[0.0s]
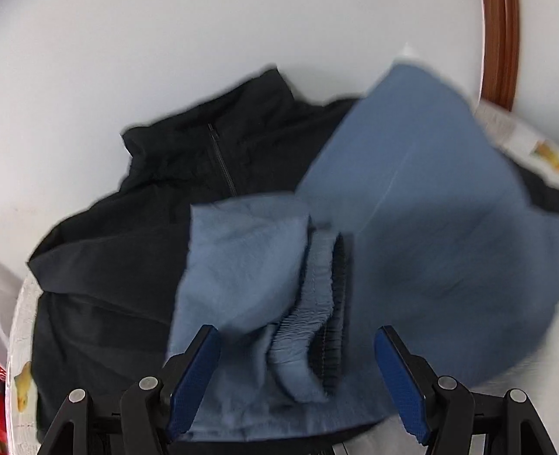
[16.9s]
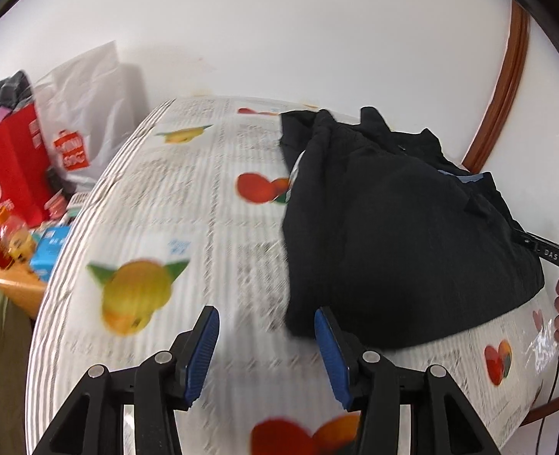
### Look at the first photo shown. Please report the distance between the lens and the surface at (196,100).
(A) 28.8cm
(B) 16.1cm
(A) 28.8cm

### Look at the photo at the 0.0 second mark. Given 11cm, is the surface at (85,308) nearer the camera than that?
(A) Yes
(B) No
(B) No

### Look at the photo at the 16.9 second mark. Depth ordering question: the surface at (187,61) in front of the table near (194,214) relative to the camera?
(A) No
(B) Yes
(A) No

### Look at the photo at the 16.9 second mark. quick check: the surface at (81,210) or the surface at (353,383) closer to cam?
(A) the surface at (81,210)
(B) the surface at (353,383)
(B) the surface at (353,383)

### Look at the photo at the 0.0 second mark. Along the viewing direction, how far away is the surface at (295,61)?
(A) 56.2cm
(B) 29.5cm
(B) 29.5cm

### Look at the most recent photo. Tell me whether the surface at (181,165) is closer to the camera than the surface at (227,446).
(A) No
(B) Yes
(A) No

